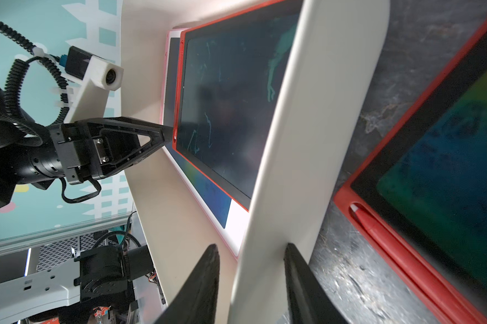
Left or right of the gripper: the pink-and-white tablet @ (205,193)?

Left, judging by the image.

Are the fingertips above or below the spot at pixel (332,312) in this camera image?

The fingertips appear above the spot at pixel (332,312) in the camera image.

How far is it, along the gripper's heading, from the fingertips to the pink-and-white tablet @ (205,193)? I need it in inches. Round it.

I'd say 5 inches.

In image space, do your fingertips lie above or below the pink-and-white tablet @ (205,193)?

In the image, the fingertips are below the pink-and-white tablet @ (205,193).

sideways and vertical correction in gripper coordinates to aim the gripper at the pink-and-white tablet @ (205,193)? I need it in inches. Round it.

Move the gripper 2 inches to the left and 2 inches down.

